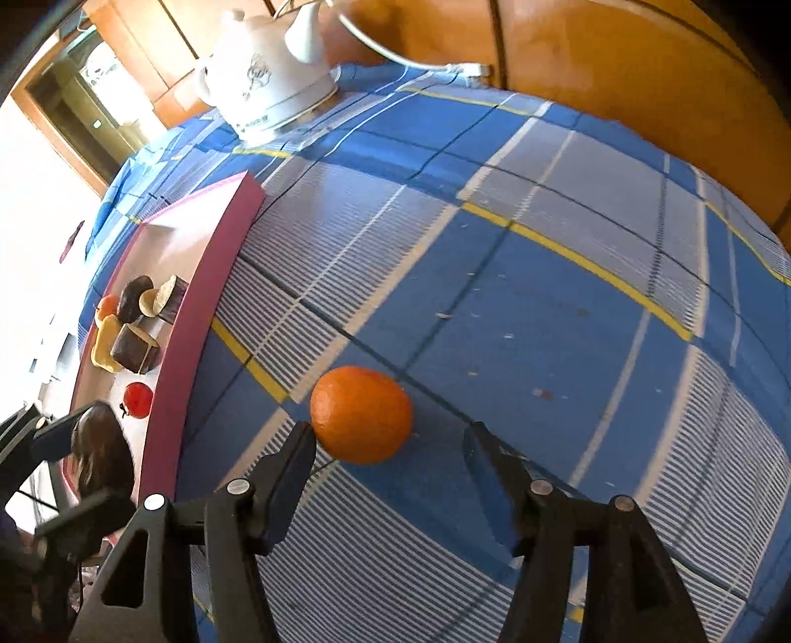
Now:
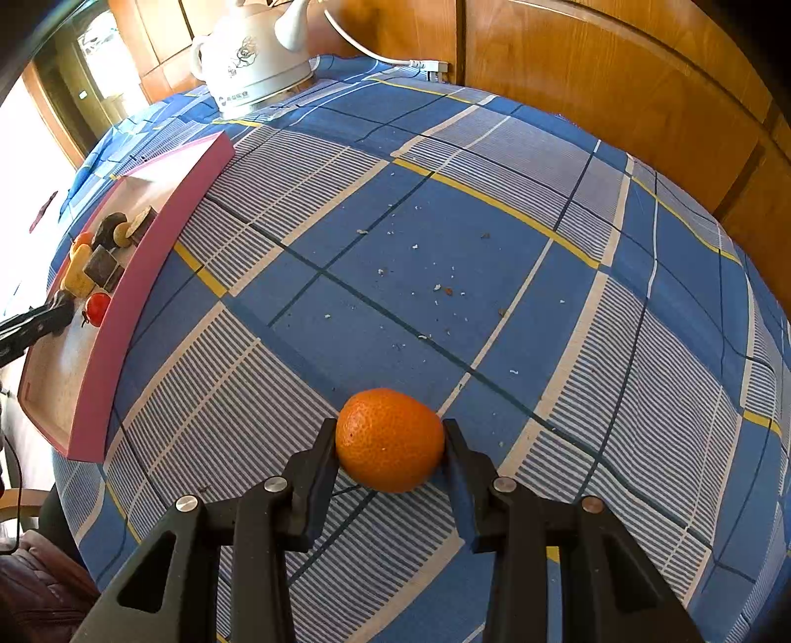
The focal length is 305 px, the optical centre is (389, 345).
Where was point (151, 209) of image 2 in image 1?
[177, 279]
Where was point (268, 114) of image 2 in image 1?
[296, 140]
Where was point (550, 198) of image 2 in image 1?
[638, 248]
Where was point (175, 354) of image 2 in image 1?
[239, 467]
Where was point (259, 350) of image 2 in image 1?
[338, 473]
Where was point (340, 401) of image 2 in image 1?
[436, 530]
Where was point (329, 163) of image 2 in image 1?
[384, 210]
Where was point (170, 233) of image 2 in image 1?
[206, 306]
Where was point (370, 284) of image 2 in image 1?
[461, 392]
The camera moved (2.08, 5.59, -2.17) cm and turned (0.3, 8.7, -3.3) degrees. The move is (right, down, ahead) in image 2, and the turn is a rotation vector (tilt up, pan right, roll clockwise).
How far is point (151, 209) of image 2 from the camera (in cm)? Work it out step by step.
In image 1: (177, 279)
Lens distortion: too large to triangulate
Estimated depth: about 17.2 cm
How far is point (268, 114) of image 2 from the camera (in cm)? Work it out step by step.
In image 1: (296, 140)
Lens distortion: too large to triangulate
Estimated depth: about 26.5 cm
